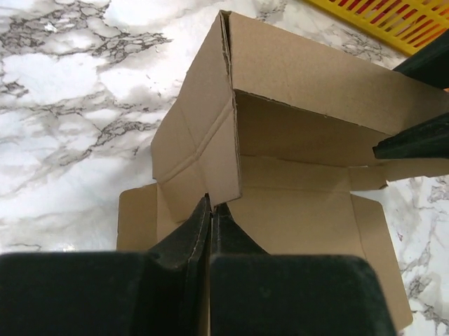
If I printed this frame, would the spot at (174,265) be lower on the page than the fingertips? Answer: Yes.
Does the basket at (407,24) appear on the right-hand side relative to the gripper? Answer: Yes.
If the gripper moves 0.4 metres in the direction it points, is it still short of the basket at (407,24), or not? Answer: No.
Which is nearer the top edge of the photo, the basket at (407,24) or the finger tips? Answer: The basket at (407,24).
